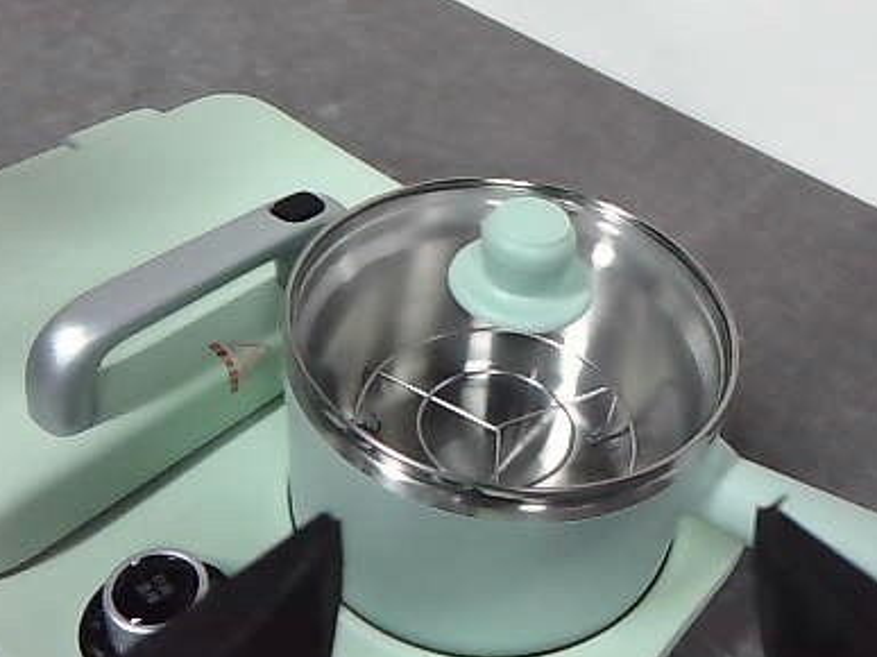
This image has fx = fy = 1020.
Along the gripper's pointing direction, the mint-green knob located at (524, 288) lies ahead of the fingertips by 8.0 inches.
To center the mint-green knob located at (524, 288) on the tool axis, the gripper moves 0.3 inches left and 1.7 inches down.
